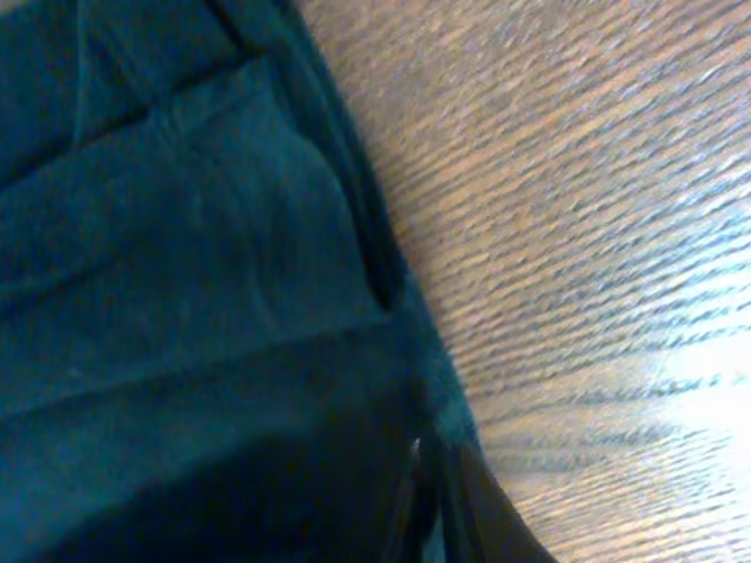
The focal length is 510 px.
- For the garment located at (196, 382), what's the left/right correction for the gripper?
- Left: 2.3 inches
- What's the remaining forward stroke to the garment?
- Roughly 1.3 inches
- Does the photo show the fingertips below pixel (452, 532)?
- No
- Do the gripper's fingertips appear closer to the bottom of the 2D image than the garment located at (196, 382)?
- Yes
